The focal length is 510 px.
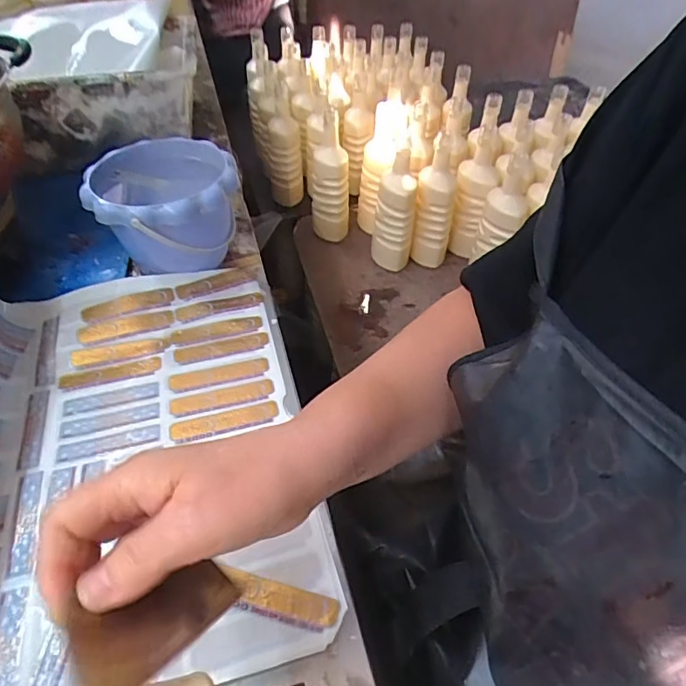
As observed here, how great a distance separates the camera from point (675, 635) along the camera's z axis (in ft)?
0.58

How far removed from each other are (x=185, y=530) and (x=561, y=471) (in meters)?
0.16

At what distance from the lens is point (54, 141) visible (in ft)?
2.32

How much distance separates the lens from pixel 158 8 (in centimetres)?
80.0

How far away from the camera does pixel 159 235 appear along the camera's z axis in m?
0.49

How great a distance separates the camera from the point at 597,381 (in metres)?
0.21

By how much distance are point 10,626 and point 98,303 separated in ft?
0.99

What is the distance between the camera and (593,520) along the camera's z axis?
0.20 metres

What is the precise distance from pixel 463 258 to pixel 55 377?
0.81m

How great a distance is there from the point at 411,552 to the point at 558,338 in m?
0.25

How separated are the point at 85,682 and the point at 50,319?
1.334ft

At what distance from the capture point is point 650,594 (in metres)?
0.18

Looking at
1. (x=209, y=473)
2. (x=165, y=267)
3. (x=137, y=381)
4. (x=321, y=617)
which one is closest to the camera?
(x=209, y=473)

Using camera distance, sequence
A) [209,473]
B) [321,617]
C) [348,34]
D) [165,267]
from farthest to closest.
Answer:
1. [348,34]
2. [165,267]
3. [321,617]
4. [209,473]

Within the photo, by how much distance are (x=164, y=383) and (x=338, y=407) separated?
0.26 metres

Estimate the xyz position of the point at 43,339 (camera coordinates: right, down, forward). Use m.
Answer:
(-0.302, -0.004, 0.512)

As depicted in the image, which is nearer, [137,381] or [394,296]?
[137,381]

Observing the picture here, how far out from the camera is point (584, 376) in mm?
218

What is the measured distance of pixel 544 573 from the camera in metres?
0.22

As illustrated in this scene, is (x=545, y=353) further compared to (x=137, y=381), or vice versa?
(x=137, y=381)

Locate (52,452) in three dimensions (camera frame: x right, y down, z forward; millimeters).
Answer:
(-243, 92, 426)

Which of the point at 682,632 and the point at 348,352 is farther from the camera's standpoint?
the point at 348,352

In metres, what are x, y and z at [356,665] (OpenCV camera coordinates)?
(0.009, 0.206, 0.324)
